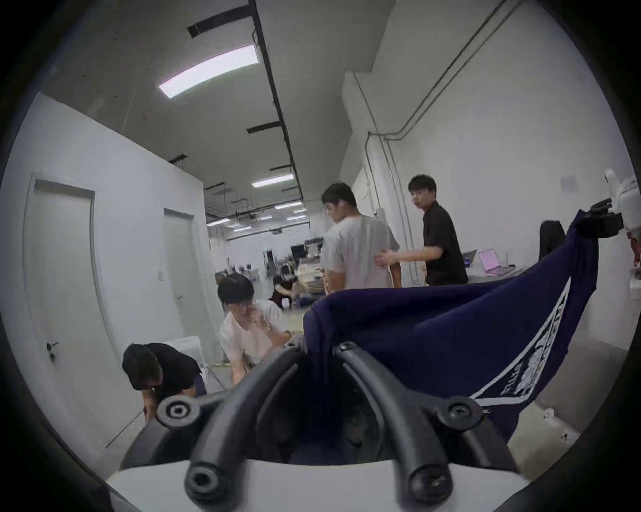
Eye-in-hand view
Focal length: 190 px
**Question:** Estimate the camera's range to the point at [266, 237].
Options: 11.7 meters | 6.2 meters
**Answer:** 6.2 meters

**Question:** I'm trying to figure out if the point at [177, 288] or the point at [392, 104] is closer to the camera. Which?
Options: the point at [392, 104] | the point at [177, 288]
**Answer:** the point at [177, 288]

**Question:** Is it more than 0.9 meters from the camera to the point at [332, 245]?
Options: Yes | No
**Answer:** Yes

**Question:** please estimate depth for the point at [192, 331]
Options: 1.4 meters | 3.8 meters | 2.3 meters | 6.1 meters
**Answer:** 2.3 meters

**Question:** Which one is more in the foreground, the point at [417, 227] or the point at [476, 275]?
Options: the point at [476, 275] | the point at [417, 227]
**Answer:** the point at [476, 275]

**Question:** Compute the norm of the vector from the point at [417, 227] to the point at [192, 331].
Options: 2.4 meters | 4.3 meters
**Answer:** 4.3 meters

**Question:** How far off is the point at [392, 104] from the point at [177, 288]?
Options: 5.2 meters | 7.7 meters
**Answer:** 5.2 meters

